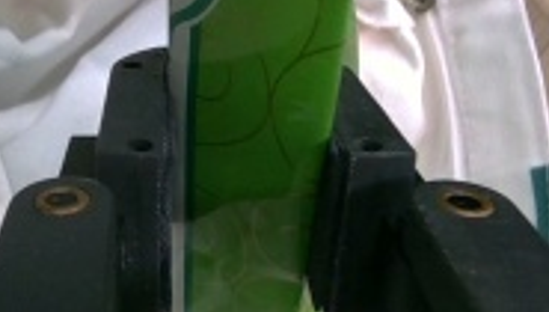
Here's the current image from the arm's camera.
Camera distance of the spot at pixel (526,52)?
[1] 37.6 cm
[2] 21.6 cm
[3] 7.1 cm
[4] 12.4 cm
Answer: [2]
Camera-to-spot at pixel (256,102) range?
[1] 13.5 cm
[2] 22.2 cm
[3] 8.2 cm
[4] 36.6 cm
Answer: [3]
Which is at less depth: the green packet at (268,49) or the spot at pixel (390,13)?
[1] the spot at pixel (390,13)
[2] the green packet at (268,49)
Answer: [2]
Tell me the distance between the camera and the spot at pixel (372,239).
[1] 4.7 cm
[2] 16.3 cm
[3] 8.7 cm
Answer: [3]
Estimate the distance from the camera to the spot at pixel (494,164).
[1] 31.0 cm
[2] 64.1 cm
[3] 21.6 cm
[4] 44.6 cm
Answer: [3]
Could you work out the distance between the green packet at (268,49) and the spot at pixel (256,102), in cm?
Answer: 0.7 cm
